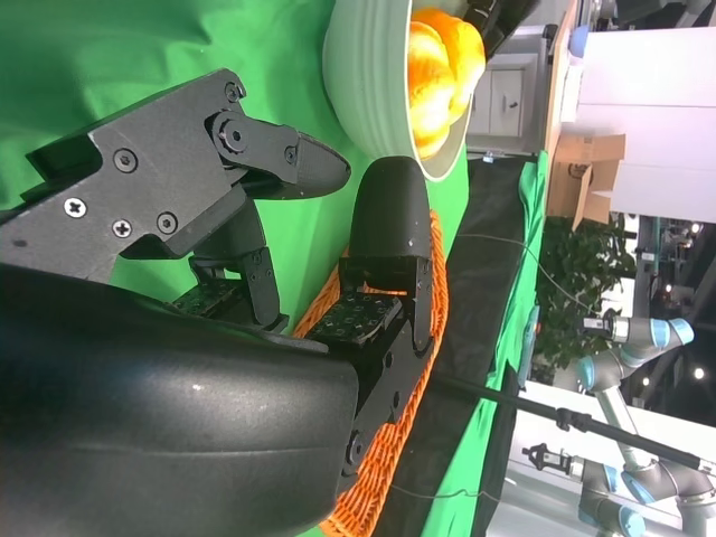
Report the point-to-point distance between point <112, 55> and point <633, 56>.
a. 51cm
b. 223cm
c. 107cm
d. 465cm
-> b.
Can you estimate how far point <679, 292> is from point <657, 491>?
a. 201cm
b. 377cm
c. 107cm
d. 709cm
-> b.
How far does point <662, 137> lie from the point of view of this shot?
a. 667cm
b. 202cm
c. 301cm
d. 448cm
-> b.
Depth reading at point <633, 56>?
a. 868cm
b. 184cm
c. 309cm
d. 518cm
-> b.
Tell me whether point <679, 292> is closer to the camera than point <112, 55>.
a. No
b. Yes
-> a.
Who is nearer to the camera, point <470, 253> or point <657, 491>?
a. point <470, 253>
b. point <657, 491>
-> a.
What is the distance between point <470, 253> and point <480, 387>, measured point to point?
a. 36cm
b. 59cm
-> a.
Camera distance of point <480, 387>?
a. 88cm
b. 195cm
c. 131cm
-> a.
